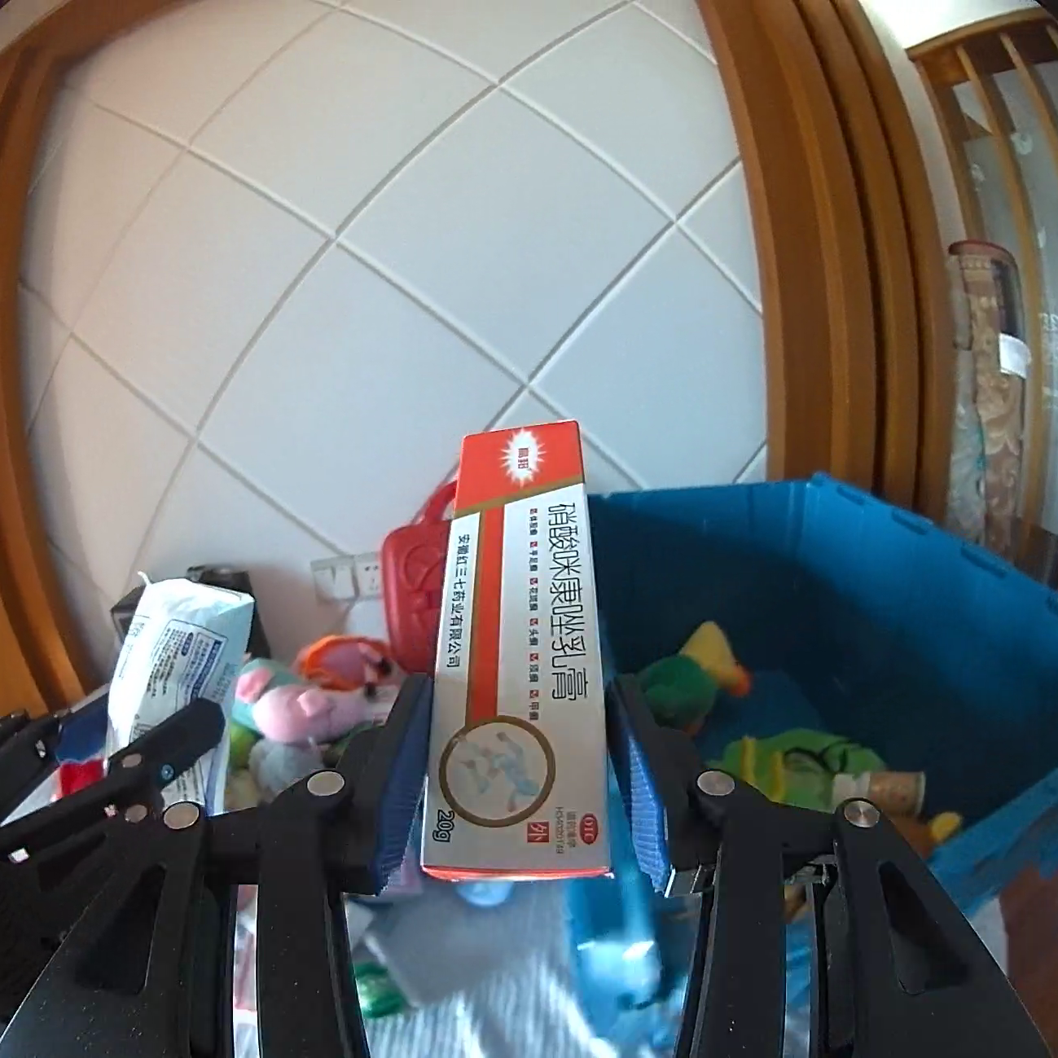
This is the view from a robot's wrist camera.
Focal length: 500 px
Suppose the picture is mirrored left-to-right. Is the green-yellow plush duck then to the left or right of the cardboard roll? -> Right
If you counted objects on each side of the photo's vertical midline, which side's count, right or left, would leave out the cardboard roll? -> Left
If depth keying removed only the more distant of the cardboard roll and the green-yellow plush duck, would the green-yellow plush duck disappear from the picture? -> Yes
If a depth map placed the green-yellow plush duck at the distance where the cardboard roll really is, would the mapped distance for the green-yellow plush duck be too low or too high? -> Too low
